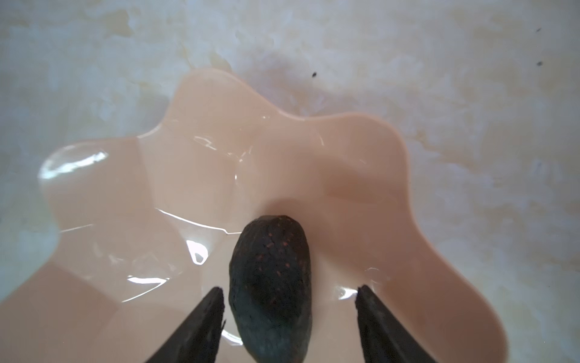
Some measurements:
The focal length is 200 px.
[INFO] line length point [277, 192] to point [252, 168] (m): 0.024
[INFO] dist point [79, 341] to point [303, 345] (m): 0.139
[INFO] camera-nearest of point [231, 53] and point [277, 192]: point [277, 192]
